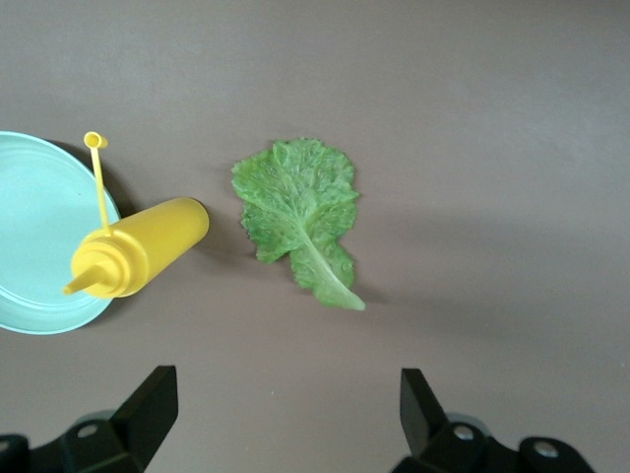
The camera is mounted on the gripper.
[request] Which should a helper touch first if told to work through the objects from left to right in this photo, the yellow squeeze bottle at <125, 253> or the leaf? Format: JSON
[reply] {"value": "the yellow squeeze bottle"}
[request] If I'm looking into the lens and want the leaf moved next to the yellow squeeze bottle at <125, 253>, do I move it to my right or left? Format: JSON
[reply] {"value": "right"}
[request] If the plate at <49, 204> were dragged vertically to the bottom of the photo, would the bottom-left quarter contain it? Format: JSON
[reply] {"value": "yes"}
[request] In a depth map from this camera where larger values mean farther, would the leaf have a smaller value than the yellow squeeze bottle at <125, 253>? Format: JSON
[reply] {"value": "no"}
